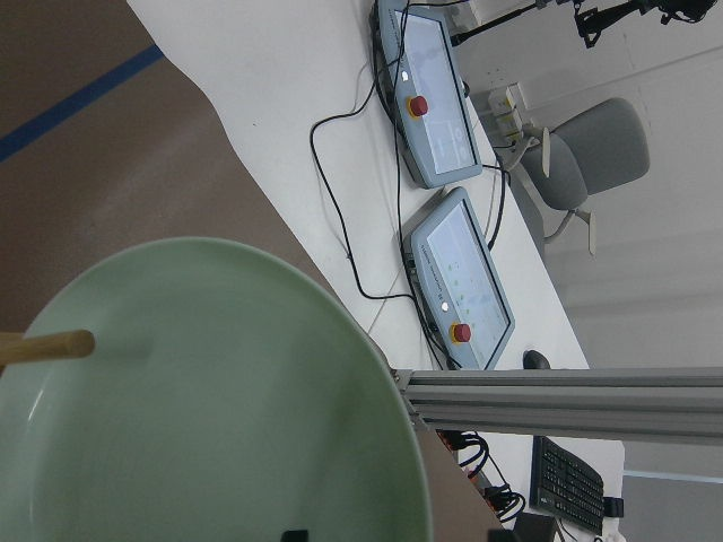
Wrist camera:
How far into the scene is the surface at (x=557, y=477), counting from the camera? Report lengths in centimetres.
114.9 cm.
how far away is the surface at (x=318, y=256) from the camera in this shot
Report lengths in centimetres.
65.6 cm.
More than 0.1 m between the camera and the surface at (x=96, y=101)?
Yes.
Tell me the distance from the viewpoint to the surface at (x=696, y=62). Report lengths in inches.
81.0 in.
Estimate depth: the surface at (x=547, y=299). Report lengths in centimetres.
127.5 cm.
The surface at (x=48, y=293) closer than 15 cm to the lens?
No.
